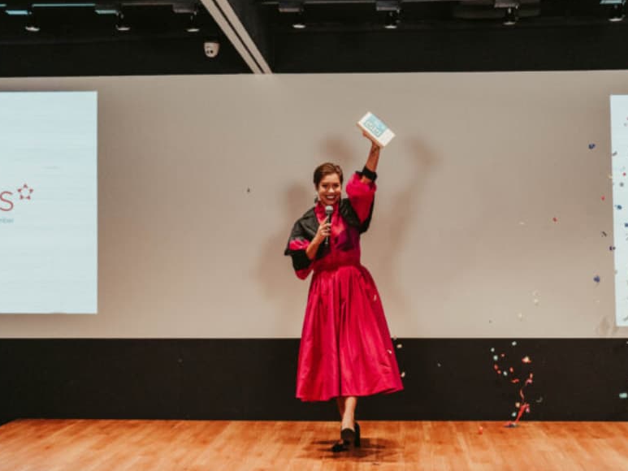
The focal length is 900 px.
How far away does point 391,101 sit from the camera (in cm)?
507

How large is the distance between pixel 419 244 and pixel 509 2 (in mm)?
1384

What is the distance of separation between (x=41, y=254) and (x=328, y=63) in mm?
1942

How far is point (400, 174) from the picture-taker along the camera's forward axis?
5.06 meters

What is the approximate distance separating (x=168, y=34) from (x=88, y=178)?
933 millimetres

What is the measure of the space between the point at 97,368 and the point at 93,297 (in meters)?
0.41

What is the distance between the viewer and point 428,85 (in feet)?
16.6

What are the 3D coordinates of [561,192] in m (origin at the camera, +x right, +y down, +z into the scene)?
(1.39, -0.24, 4.98)

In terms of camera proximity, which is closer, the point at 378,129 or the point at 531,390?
the point at 378,129

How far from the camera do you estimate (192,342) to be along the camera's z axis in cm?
515

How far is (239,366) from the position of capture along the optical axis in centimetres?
513

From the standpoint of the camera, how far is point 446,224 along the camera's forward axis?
5.02 meters

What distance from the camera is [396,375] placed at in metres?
4.22

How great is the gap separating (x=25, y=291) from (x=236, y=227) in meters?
1.24

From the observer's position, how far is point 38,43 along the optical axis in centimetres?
526

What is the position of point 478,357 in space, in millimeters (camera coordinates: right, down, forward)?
(923, 685, 4989)

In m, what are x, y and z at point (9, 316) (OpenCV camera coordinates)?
(-1.72, 0.46, 5.20)

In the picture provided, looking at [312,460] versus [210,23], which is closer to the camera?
[312,460]

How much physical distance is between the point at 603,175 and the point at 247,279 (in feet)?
6.81

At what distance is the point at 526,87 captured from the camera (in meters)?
5.02

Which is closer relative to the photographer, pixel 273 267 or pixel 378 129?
pixel 378 129
